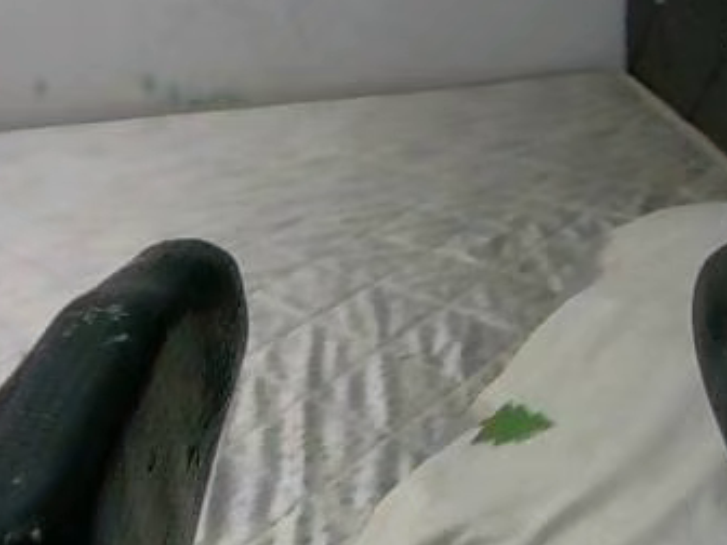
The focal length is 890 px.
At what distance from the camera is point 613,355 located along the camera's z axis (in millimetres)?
544

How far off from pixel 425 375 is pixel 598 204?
397 millimetres

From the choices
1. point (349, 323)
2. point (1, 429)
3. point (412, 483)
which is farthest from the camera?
point (349, 323)

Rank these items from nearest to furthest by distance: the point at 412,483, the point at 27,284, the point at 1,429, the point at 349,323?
the point at 1,429
the point at 412,483
the point at 349,323
the point at 27,284

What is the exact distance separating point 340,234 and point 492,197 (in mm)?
205

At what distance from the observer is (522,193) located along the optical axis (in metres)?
1.121

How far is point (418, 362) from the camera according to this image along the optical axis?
2.707 feet

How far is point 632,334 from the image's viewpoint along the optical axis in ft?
1.825

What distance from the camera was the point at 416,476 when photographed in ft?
1.665

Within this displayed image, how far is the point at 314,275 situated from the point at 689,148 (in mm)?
578

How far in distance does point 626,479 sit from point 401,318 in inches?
18.01

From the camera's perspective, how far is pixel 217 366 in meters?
0.098

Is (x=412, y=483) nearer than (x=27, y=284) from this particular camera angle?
Yes

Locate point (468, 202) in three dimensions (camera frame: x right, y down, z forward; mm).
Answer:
(134, -90, 1116)

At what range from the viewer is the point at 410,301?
918 mm

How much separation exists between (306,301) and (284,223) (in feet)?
0.649

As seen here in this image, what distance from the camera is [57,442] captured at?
2.57 inches

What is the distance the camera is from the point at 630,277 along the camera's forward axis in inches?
25.05

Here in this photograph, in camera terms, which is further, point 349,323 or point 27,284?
point 27,284

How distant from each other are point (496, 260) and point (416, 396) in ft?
0.827

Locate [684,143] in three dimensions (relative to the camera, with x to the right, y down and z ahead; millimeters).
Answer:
(451, -181, 1210)

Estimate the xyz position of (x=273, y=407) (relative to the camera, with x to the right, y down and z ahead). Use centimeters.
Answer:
(-7.8, 11.8, 78.7)
